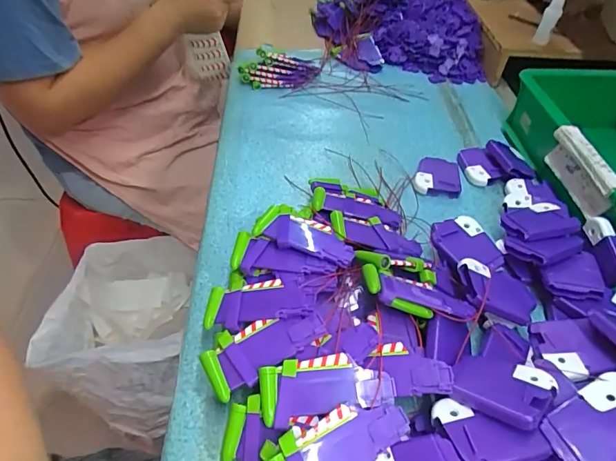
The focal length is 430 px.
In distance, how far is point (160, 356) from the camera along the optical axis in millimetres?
683

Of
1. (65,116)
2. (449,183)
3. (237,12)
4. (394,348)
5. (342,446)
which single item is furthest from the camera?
(237,12)

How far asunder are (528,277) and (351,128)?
0.935ft

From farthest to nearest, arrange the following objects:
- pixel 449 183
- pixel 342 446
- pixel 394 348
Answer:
pixel 449 183 > pixel 394 348 > pixel 342 446

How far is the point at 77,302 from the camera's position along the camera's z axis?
770 mm

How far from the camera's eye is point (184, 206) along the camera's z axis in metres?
0.725

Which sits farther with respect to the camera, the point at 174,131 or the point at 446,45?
the point at 174,131

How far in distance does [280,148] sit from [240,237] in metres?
0.196

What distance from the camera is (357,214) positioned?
415mm

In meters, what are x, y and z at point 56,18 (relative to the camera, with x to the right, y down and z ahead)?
(-0.331, -0.280, 0.562)

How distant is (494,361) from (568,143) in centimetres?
25.6

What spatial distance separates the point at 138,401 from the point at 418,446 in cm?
58.2

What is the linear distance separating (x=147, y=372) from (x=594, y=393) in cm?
61.9

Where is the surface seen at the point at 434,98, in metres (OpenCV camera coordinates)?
(0.184, -0.193, 0.620)

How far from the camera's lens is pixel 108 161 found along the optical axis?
72.1cm

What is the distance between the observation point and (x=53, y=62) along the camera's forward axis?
561 millimetres

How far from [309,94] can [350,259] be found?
0.348 meters

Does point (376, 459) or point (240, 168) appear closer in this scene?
point (376, 459)

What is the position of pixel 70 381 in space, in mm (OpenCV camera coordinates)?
(-380, 242, 680)

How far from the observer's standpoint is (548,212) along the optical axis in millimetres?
423

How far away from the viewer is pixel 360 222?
1.341ft

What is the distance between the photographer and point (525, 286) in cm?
39.3

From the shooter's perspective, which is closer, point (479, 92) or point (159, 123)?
point (479, 92)
